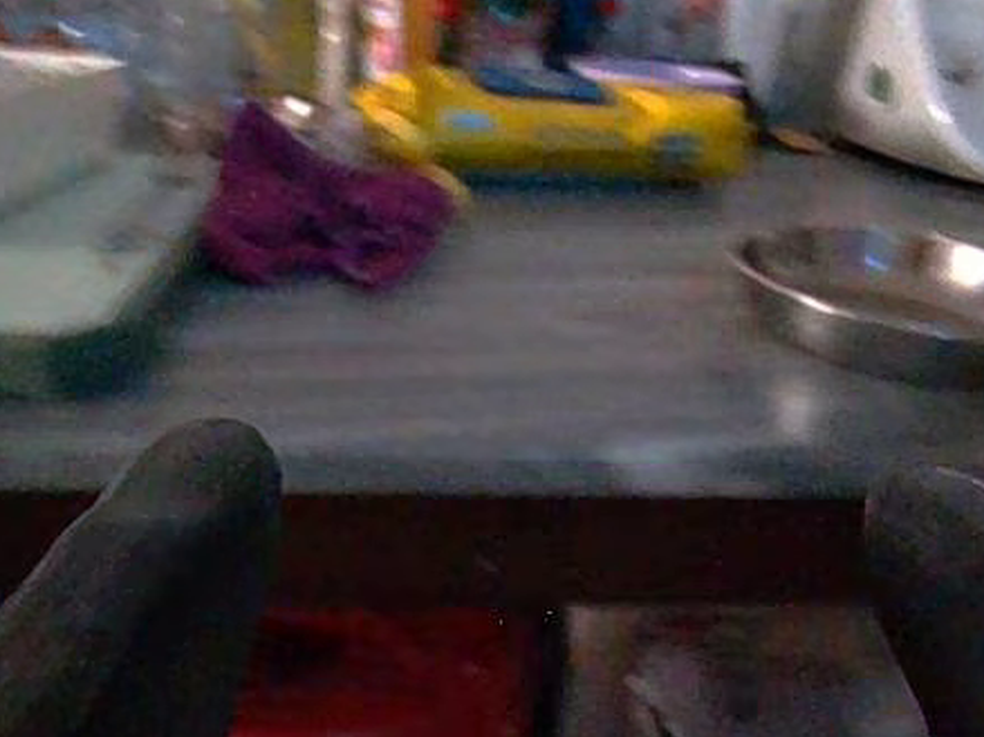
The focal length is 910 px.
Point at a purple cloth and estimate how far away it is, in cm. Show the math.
Location: (290, 209)
Opposite edges: (219, 180), (415, 264)
Size in the image = √((415 − 219)² + (264 − 180)²) = 213 px
Real size ≈ 10.7 cm
Distance from the camera = focal length × real size ÷ size in the image = 910 × 10.7 ÷ 213 = 45.7 cm
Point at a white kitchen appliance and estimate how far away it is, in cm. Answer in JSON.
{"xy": [958, 81], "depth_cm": 68.9}
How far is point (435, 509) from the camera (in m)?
0.300
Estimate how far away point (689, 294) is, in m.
0.437
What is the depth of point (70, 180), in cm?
45.1
